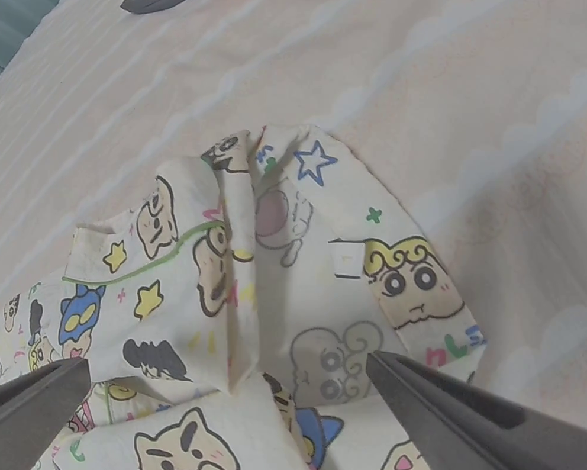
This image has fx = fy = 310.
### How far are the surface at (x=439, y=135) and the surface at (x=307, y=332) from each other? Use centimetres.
11.4

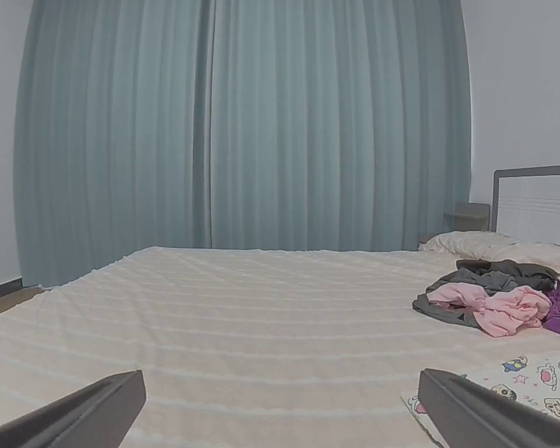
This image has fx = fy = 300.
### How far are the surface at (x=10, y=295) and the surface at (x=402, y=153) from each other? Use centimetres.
296.1

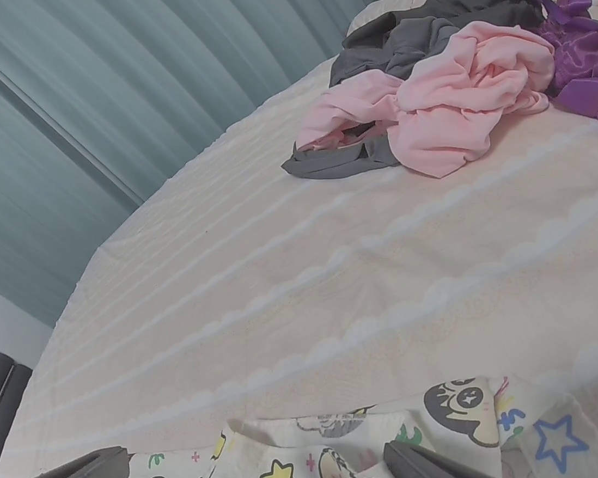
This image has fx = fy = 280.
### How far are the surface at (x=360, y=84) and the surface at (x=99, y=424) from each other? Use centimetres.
51.0

